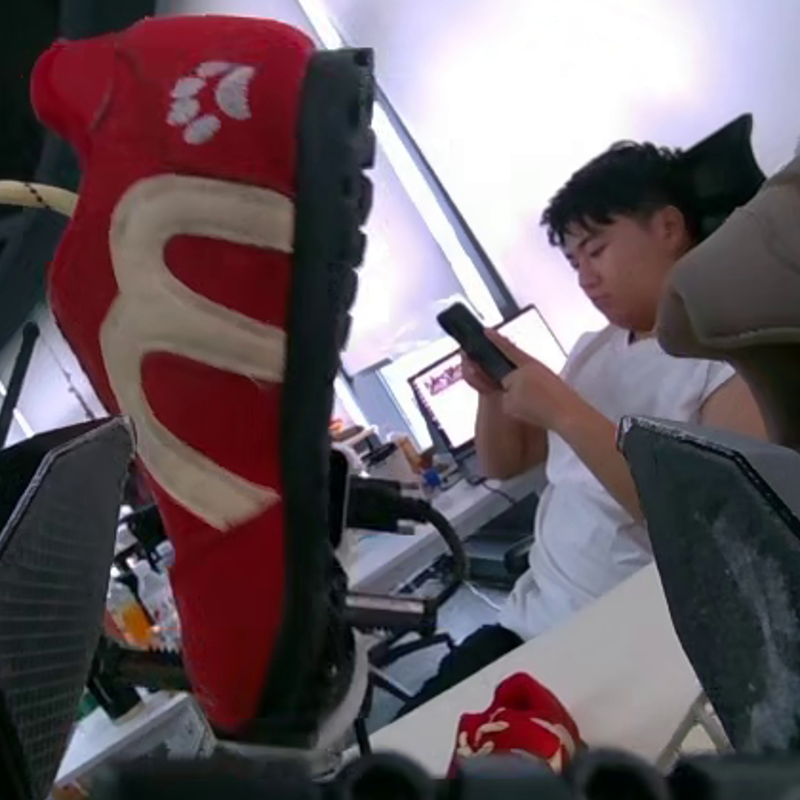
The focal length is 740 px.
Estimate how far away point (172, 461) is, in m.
0.173
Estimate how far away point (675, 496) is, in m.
0.089
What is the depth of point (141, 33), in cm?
16.2
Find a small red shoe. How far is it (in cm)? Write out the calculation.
Pixel: (524, 722)
Endpoints: (459, 724), (573, 722)
Size in pixels = √((573 − 459)² + (724 − 722)²) = 114 px
True size ≈ 7.7 cm
Distance = focal length × true size ÷ size in pixels = 740 × 7.7 ÷ 114 = 50.0 cm
